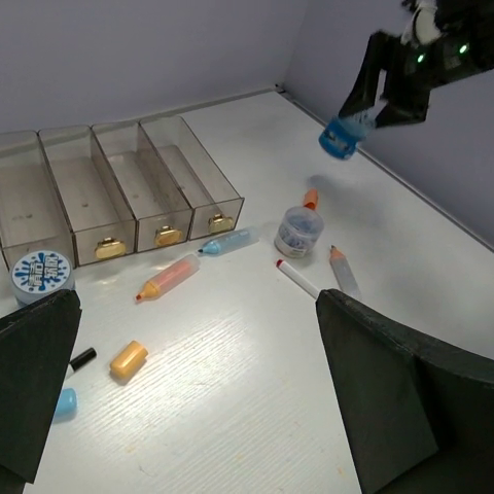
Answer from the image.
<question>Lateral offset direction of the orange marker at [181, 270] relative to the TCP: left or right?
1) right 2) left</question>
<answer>2) left</answer>
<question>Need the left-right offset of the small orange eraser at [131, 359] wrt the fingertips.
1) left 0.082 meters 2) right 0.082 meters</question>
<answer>1) left 0.082 meters</answer>
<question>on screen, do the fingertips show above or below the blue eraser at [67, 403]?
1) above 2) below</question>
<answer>1) above</answer>
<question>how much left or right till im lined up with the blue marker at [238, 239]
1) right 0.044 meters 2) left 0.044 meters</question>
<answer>1) right 0.044 meters</answer>
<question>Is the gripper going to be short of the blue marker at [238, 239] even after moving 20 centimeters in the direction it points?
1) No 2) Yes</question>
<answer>2) Yes</answer>
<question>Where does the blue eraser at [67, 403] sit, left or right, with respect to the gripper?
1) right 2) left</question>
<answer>2) left</answer>
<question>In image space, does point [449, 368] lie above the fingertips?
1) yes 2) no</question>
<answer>2) no</answer>
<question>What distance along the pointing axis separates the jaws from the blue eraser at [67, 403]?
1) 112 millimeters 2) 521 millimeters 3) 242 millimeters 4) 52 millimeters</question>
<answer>4) 52 millimeters</answer>
